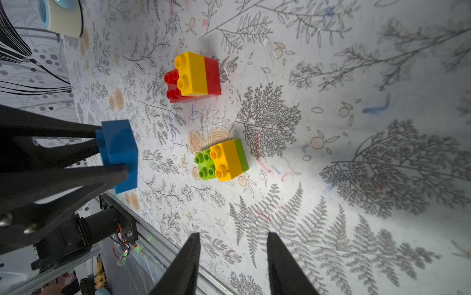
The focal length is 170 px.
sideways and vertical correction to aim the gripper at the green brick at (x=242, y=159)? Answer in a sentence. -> It needs 0.8 centimeters to the right and 0.5 centimeters up.
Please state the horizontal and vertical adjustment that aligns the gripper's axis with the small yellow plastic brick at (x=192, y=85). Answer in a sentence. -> The alignment correction needed for the small yellow plastic brick at (x=192, y=85) in the tool frame is 3.6 centimeters to the left and 6.9 centimeters up.
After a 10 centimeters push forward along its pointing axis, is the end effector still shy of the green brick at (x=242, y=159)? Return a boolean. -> False
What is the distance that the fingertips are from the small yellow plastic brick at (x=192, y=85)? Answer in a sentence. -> The fingertips are 11.5 centimeters from the small yellow plastic brick at (x=192, y=85).
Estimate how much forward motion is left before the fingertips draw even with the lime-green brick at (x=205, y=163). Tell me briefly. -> Something like 10.0 centimeters.
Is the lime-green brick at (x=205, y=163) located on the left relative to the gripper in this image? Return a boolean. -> True
